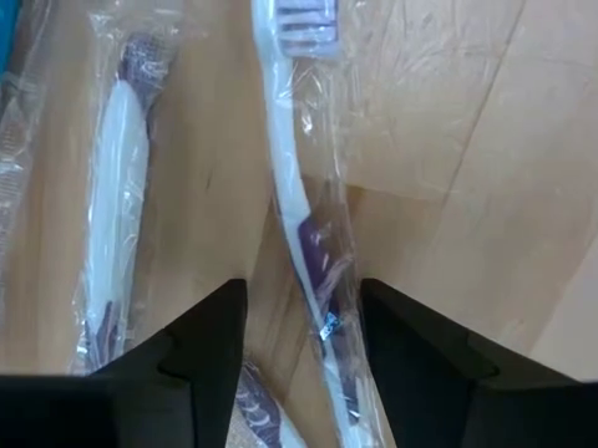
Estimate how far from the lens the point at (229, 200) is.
around 9.5 centimetres
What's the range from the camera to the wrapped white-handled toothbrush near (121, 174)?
around 8.9 centimetres
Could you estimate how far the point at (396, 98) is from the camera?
around 9.1 centimetres
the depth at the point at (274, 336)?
around 11.0 centimetres
